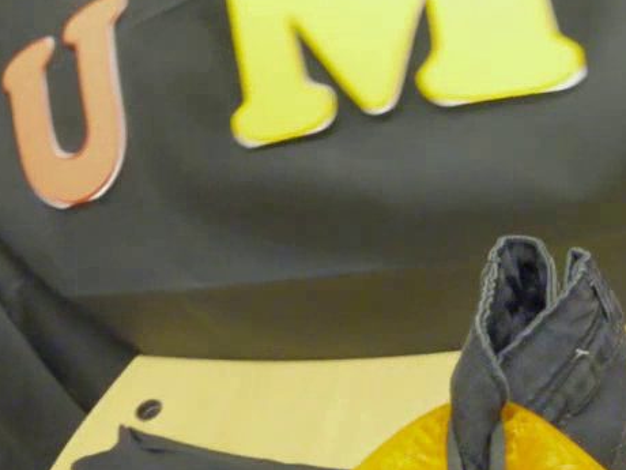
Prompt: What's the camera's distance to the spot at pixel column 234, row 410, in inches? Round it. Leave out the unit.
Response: 23

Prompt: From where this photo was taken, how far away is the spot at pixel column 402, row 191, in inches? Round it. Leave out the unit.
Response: 16

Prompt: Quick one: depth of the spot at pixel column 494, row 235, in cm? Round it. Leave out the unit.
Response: 41

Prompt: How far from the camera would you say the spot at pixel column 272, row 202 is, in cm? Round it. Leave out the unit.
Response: 48

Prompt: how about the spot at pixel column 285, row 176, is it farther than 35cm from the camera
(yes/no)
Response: Yes

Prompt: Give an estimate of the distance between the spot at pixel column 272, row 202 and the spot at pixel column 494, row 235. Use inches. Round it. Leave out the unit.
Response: 9

